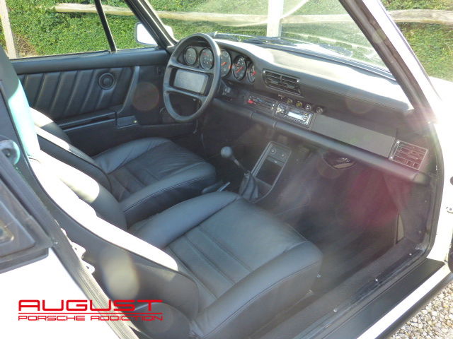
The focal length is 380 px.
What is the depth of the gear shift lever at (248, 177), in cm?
151.3
